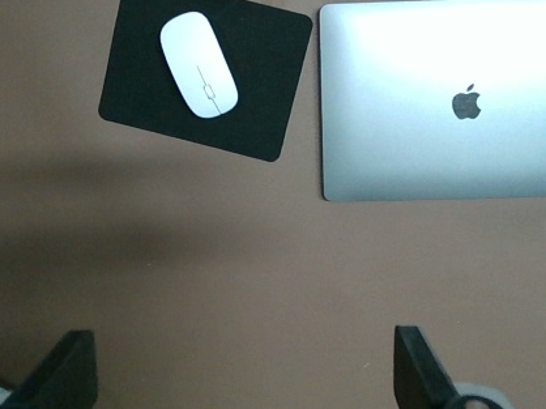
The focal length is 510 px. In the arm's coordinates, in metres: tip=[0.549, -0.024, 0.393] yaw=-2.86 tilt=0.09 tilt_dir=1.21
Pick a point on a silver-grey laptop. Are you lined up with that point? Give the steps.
Silver-grey laptop: pixel (477, 97)
Going straight down, the gripper lands at: (290, 145)
Gap right in the image ≈ 0.198 m
Gap up in the image ≈ 0.051 m
Image right, in the arm's axes = (cos(yaw), sin(yaw)) = (cos(-2.86), sin(-2.86)) = (-0.961, -0.278)
Image up, in the arm's axes = (-sin(yaw), cos(yaw)) = (0.278, -0.961)
Move = gap right * image right + gap up * image up = 0.198 * (-0.961, -0.278) + 0.051 * (0.278, -0.961) = (-0.176, -0.104) m
New position = tip + move = (0.549, -0.024) + (-0.176, -0.104) = (0.373, -0.128) m
Length of the move = sqrt((-0.176)^2 + (-0.104)^2) = 0.204 m
Lined up (within 0.02 m)? 0.204 >= 0.02, so no
